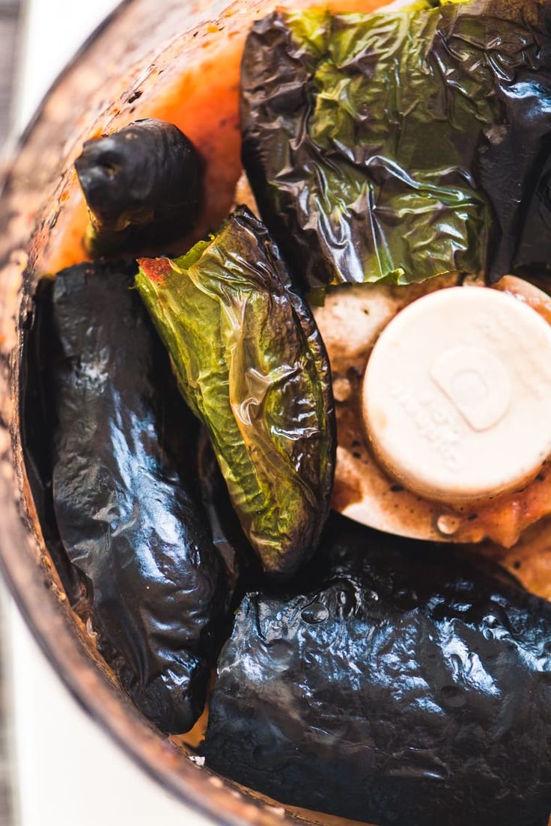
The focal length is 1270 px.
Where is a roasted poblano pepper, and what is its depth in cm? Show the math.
Pixel: (132, 494)
Edges: (86, 266), (178, 729)
Apparent span = √((178 - 86)² + (729 - 266)²) = 472 px
Real span ≈ 9.8 cm
Depth = focal length · real span / apparent span = 1270 · 9.8 / 472 = 26.4 cm
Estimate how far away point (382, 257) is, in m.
0.28
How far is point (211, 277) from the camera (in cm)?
26.2
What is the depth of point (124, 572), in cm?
25.8
